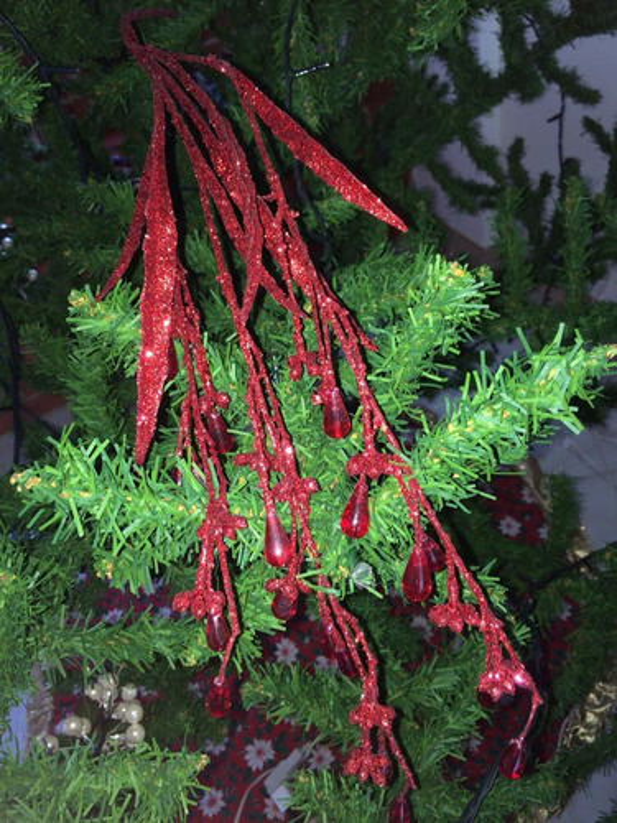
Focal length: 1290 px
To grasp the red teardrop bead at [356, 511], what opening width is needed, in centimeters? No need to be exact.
It's about 1 centimeter across.
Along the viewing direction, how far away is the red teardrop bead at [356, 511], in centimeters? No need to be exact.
Its depth is about 45 centimeters.
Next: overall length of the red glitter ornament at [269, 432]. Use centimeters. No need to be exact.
31 centimeters or so.
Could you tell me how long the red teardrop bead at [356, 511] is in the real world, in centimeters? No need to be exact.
close to 2 centimeters
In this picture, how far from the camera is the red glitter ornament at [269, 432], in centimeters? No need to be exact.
48 centimeters or so.
